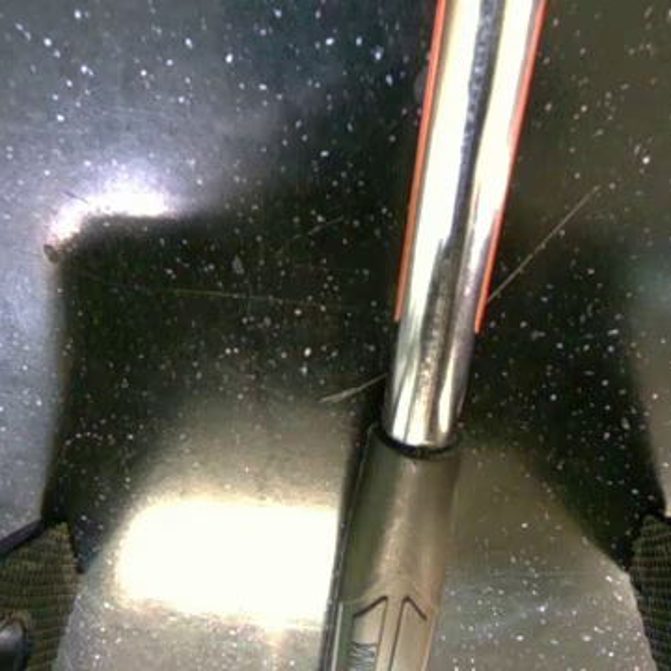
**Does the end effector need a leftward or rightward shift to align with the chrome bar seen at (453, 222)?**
right

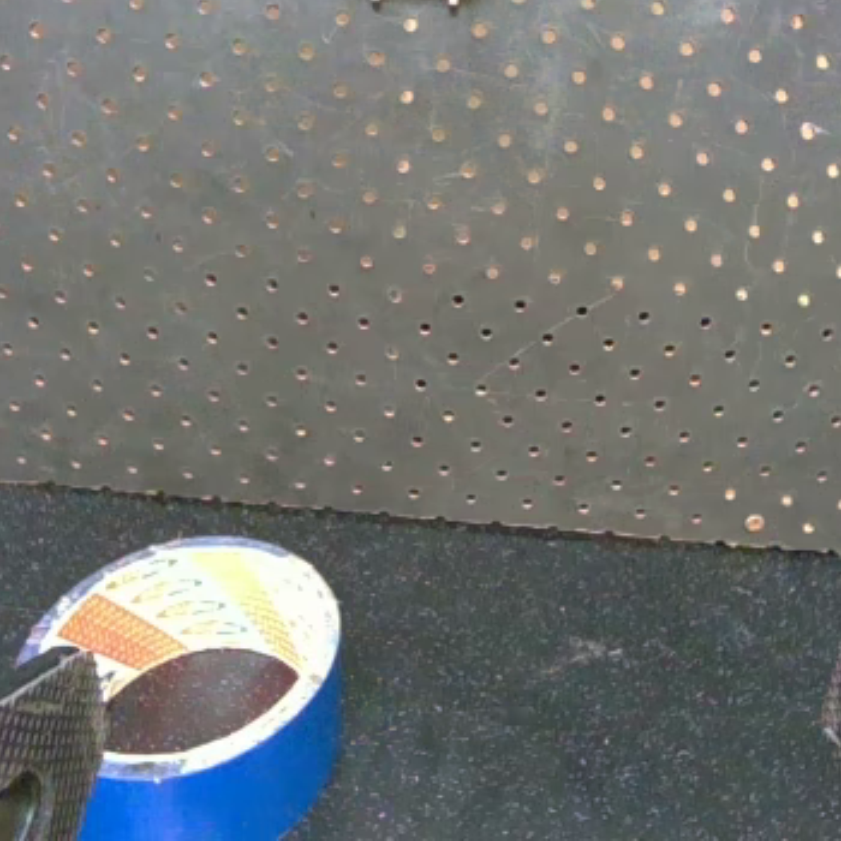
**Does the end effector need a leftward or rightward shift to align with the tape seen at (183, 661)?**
left

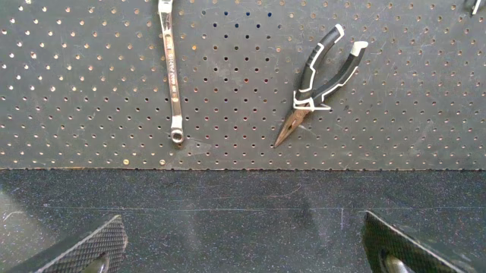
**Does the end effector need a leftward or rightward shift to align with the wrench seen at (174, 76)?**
left

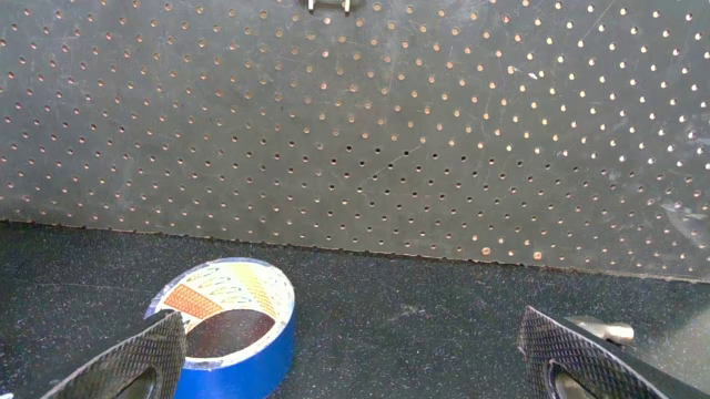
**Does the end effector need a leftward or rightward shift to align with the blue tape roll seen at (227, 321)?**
left

